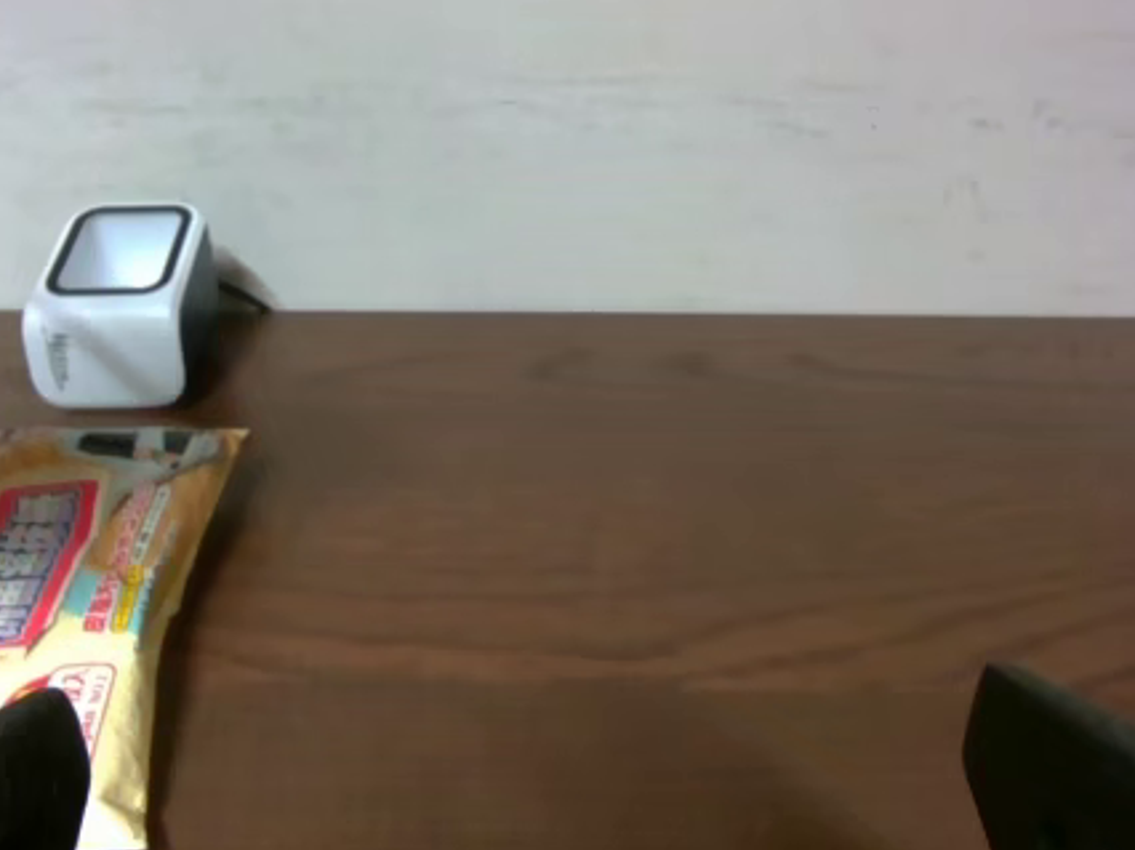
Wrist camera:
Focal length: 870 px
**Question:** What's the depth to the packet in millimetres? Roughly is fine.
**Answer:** The depth is 302 mm.

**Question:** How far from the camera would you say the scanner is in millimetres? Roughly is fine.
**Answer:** It's about 470 mm away.

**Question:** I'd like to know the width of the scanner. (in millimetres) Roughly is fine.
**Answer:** Best guess: 109 mm.

